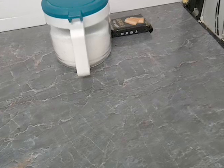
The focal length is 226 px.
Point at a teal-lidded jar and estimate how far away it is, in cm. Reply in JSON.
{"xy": [76, 29], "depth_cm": 25.1}
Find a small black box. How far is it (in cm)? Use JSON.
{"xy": [131, 25], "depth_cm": 36.3}
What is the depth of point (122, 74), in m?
0.30
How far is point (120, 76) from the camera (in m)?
0.30
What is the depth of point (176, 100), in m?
0.27
